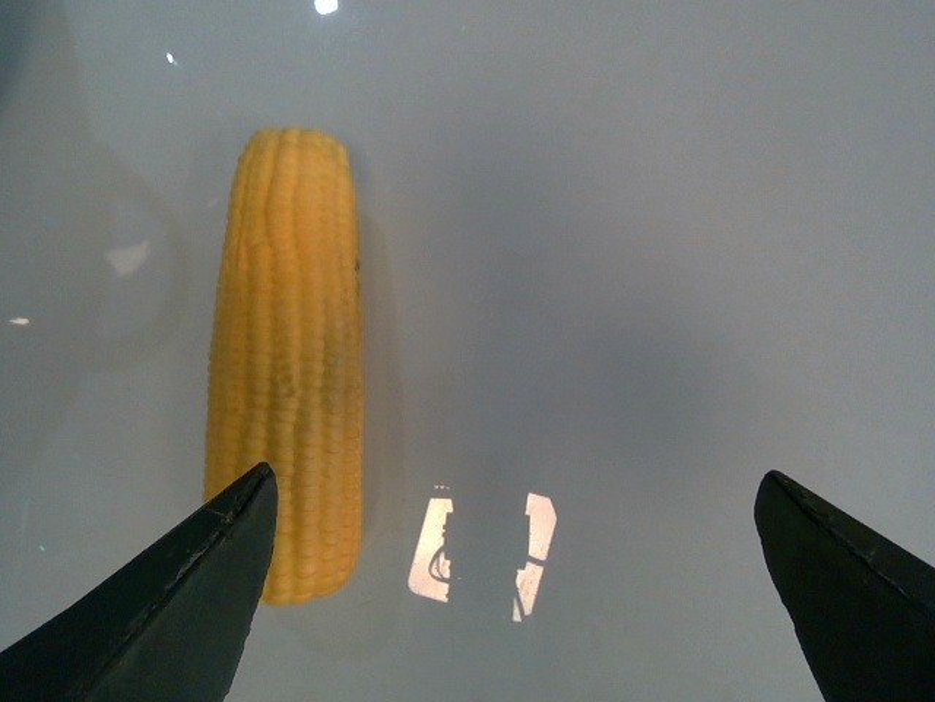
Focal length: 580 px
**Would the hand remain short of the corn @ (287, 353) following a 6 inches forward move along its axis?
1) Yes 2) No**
2) No

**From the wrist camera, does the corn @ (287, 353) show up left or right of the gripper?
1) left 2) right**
1) left

